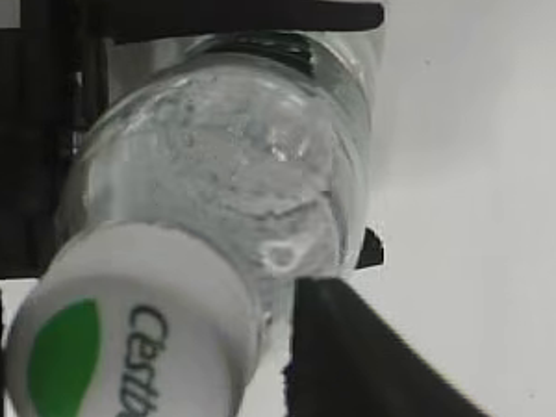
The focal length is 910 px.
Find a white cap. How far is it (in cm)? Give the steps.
Location: (130, 356)
Edges: (27, 302), (238, 407)
Apparent span = sqrt((238 - 27)^2 + (407 - 302)^2) = 236 px
Physical span: about 2.8 cm
Depth = focal length * physical span / apparent span = 910 * 2.8 / 236 = 10.8 cm
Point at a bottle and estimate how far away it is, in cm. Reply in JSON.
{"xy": [217, 189], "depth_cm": 14.7}
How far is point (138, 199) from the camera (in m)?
0.147
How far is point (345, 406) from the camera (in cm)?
9.3
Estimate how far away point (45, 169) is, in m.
0.208
